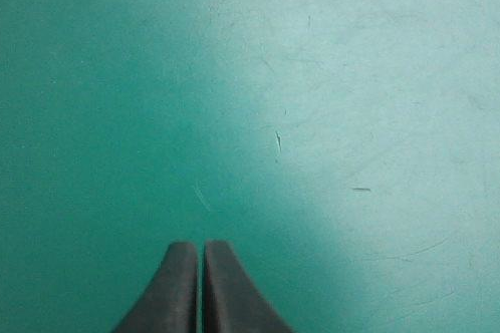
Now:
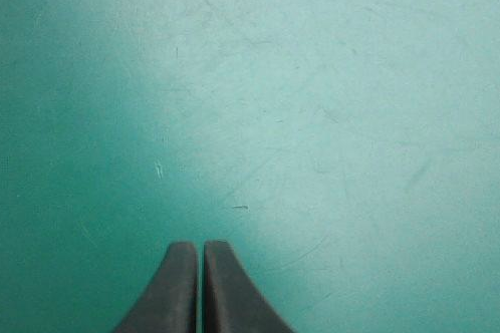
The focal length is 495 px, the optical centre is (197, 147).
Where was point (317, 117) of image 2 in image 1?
[460, 102]
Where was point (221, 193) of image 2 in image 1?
[343, 172]
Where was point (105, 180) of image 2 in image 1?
[223, 146]
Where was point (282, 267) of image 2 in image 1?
[403, 256]
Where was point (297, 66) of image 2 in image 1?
[442, 45]
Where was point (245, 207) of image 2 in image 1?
[368, 189]
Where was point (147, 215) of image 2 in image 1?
[262, 186]
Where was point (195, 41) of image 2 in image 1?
[330, 11]
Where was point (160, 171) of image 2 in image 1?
[279, 142]
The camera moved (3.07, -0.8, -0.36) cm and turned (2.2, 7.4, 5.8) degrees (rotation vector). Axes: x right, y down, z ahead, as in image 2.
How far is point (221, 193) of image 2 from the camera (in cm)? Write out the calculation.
Match in image 1: (343, 172)
Lens distortion: small
Corrected for the turn = (343, 172) rotated by (-2.2, -7.4, -5.8) degrees = (279, 179)
Disparity in x = 279 - 221 = 58 px
Pixels from centre = 279 - 197 = 82 px
Depth = (focal length * move right - pixels from centre * move ahead) / disparity = (495 * 3.07 - 82 * (-0.36)) / 58 = (1519.65 - (-29.52)) / 58 = 1549.17 / 58 = 26.7 cm
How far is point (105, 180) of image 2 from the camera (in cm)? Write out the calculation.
Match in image 1: (223, 146)
Lens distortion: small
Corrected for the turn = (223, 146) rotated by (-2.2, -7.4, -5.8) degrees = (160, 166)
Disparity in x = 160 - 105 = 55 px
Pixels from centre = 160 - 197 = -37 px
Depth = (focal length * move right - pixels from centre * move ahead) / disparity = (495 * 3.07 - (-37) * (-0.36)) / 55 = (1519.65 - 13.32) / 55 = 1506.33 / 55 = 27.4 cm
